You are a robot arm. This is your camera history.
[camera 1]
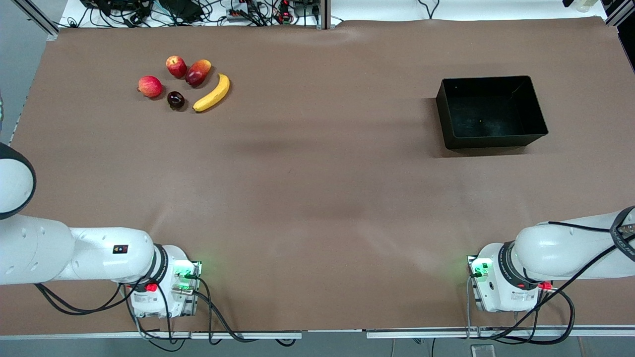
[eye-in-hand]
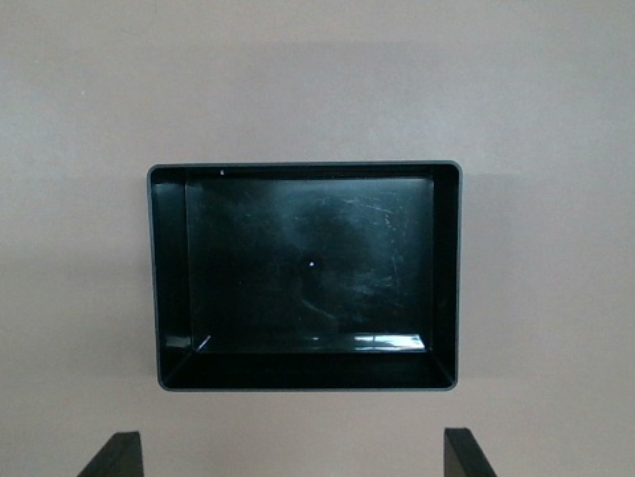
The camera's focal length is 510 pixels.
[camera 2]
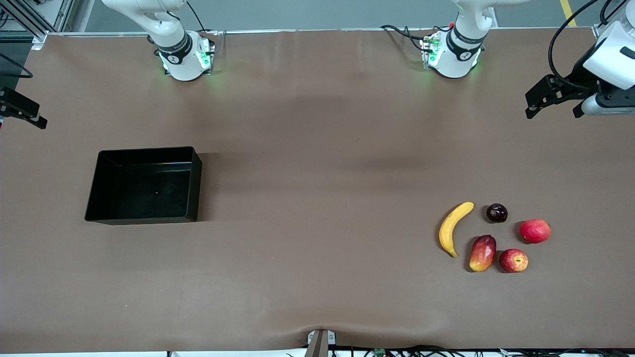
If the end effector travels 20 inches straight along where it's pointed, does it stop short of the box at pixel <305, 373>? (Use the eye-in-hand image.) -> nope
